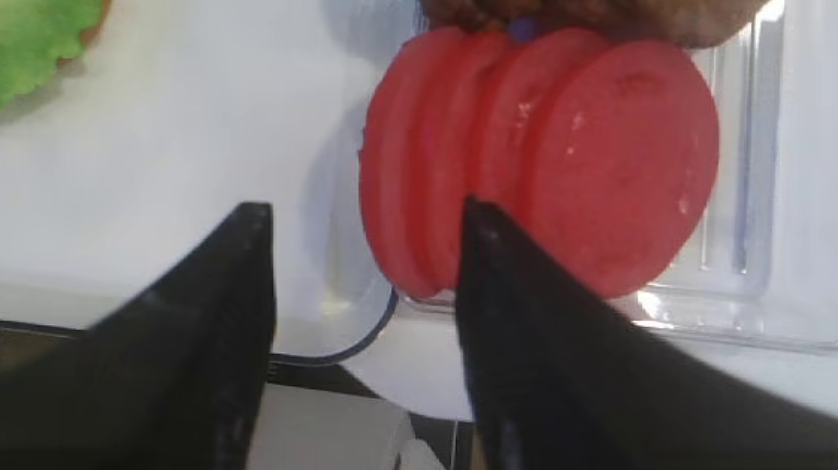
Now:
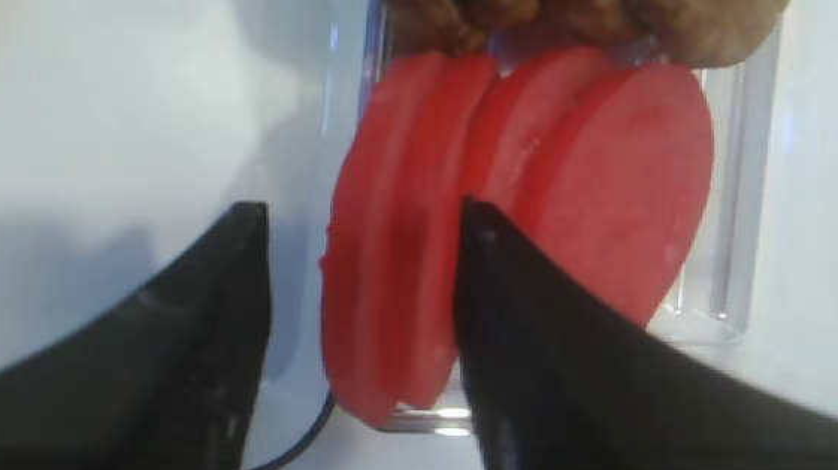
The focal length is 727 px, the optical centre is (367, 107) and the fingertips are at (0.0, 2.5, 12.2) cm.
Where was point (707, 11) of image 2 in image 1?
out of view
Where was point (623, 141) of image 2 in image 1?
[616, 100]
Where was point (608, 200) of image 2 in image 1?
[607, 148]
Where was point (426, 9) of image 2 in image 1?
out of view
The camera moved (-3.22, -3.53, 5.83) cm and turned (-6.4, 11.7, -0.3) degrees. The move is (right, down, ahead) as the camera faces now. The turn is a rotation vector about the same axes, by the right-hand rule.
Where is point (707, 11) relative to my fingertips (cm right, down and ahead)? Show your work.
Match in image 1: out of view, so can't triangulate
Depth by eye ≈ 16.4 cm
Right of the camera = (x - centre x) · depth / focal length = (707 - 367) · 16.4 / 727 = 7.7 cm
Down from the camera = (y - centre y) · depth / focal length = (11 - 107) · 16.4 / 727 = -2.2 cm
Offset = (right, down, depth) - fingertips = (7.7, -2.2, 16.4) - (0.0, 2.5, 12.2) = (7.7, -4.7, 4.2) cm
Is that point where the fingertips would close? no
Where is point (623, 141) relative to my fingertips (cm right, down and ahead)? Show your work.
Match in image 1: (616, 100)
Lens distortion: small
Corrected for the turn = (616, 100) rotated by (6.4, -11.7, 0.3) degrees = (460, 21)
Disparity in x = 460 - 623 = -163 px
Pixels from centre = 460 - 367 = 93 px
Depth = (focal length · move right - pixels from centre · move ahead) / disparity = (727 · (-3.22) - 93 · 5.83) / (-163) = (-2340.94 - 542.19) / (-163) = -2883.13 / (-163) = 17.7 cm
Right of the camera = (x - centre x) · depth / focal length = (623 - 367) · 17.7 / 727 = 6.2 cm
Down from the camera = (y - centre y) · depth / focal length = (141 - 107) · 17.7 / 727 = 0.8 cm
Offset = (right, down, depth) - fingertips = (6.2, 0.8, 17.7) - (0.0, 2.5, 12.2) = (6.2, -1.7, 5.5) cm
Is that point where the fingertips would close? no
